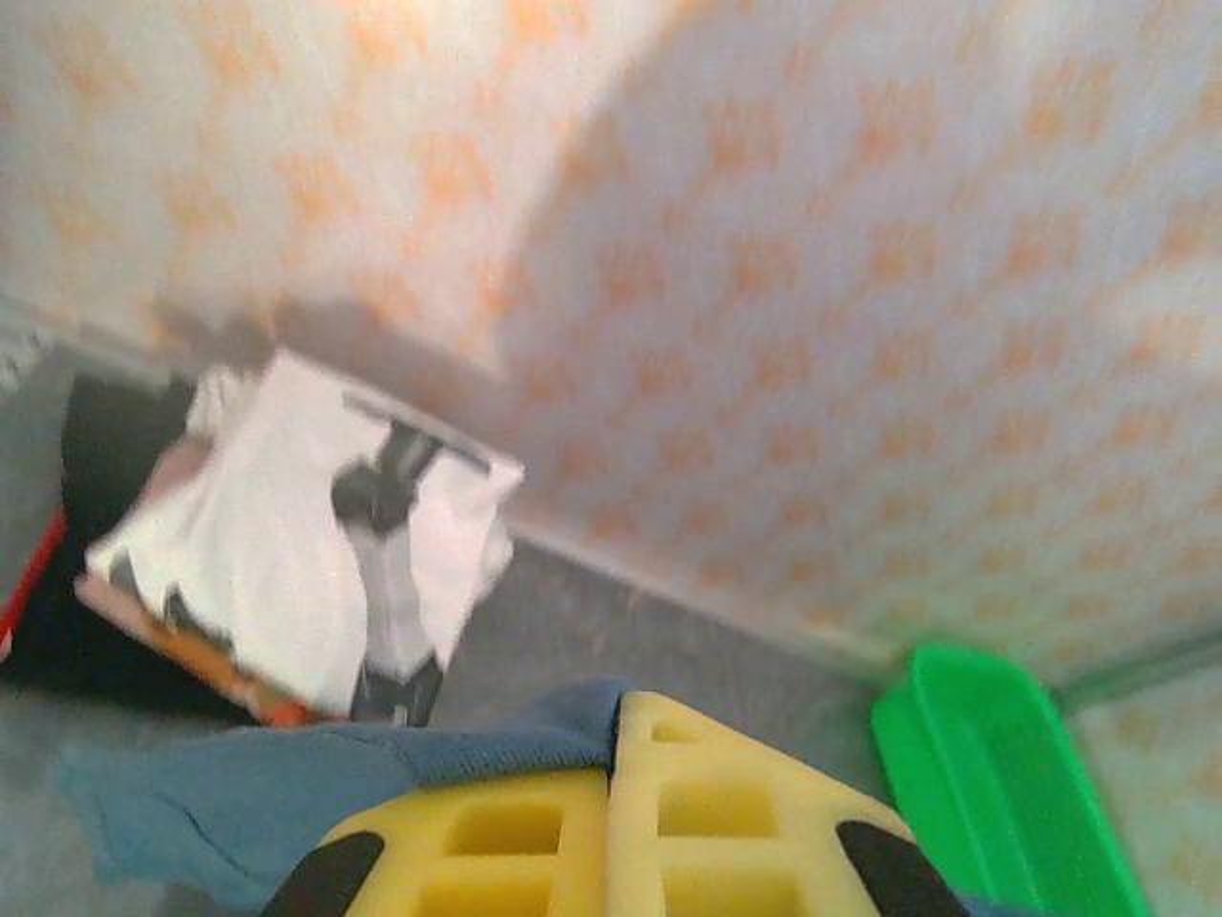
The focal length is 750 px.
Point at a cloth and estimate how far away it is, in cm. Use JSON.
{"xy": [243, 558], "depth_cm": 43.5}
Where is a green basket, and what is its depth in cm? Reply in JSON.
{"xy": [986, 774], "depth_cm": 90.3}
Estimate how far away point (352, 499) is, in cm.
50.7
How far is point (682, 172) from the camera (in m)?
0.484
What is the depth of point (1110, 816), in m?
0.847
